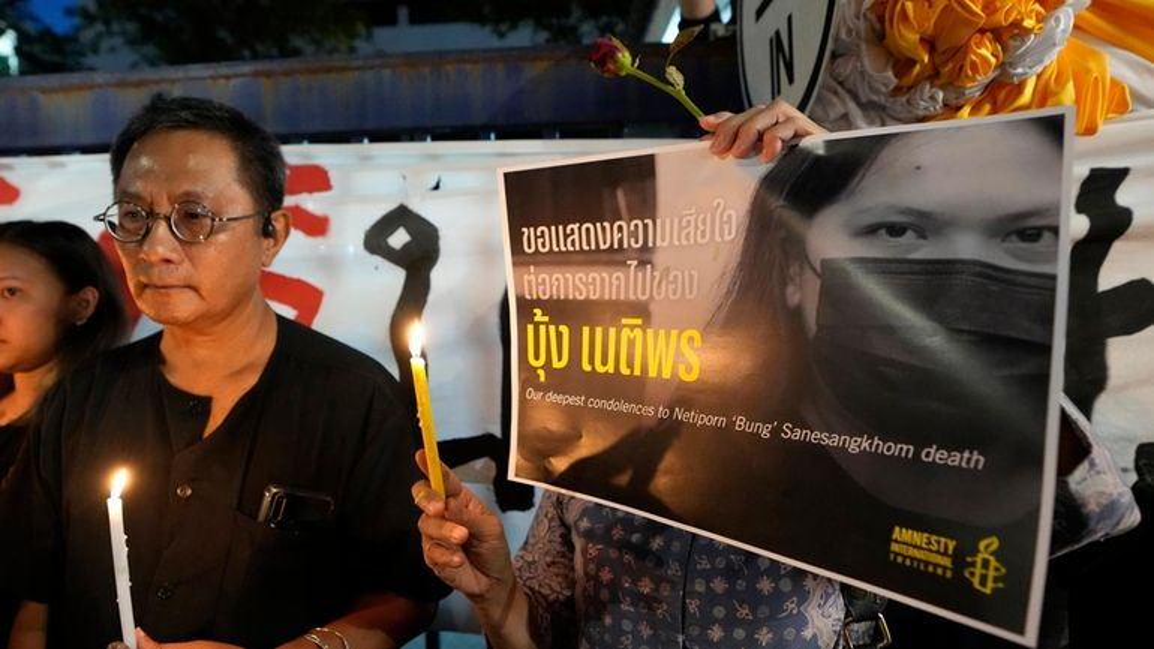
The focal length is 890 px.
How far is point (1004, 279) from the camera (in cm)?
49.2
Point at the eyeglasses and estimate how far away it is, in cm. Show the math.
Pixel: (177, 221)
Endpoints: (93, 219), (264, 215)
Apparent span = √((264 - 93)² + (219 - 215)²) = 171 px
Physical span ≈ 16.0 cm
Depth = focal length × physical span / apparent span = 890 × 16.0 / 171 = 83.3 cm
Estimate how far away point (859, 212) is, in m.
0.549
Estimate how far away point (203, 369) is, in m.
0.884
